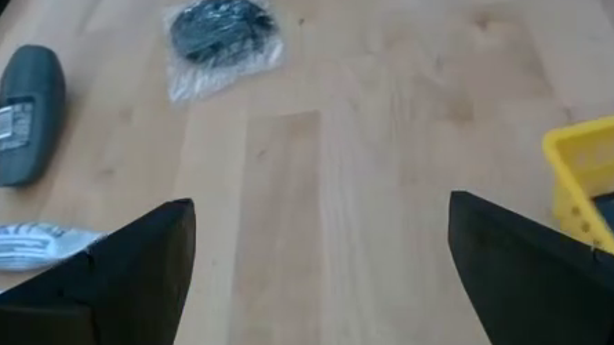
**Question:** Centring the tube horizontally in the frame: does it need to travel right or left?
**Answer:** Right.

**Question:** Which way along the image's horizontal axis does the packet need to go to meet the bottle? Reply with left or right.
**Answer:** Left.

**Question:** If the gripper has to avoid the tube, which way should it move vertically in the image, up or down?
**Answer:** Up.

